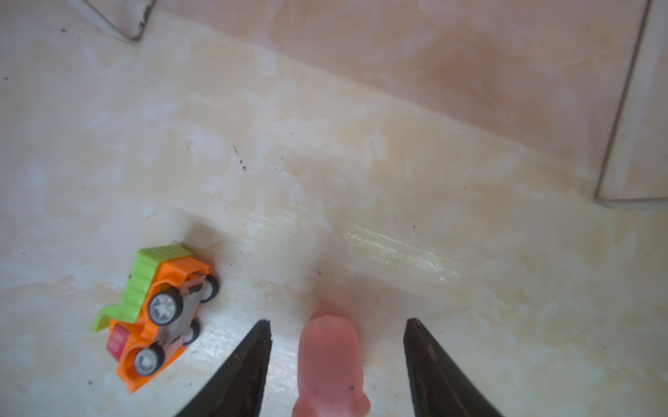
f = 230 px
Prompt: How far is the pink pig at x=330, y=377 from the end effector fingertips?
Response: 2.2 cm

